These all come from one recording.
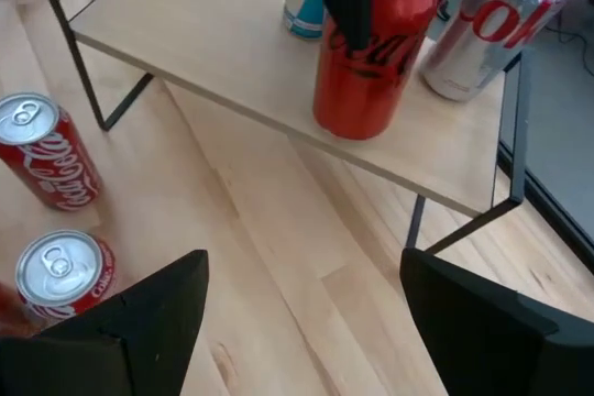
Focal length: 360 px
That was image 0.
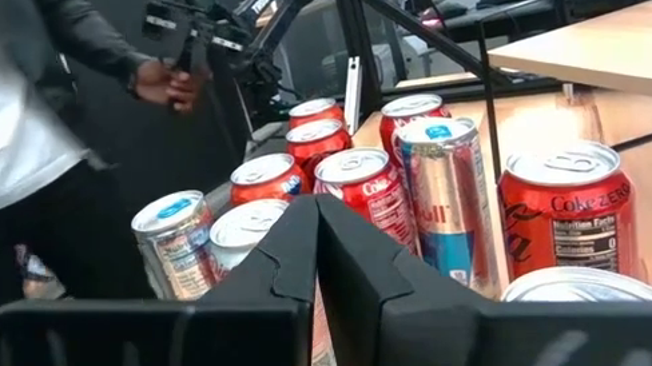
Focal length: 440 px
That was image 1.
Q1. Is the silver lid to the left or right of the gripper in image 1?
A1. right

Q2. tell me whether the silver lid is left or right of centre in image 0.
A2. left

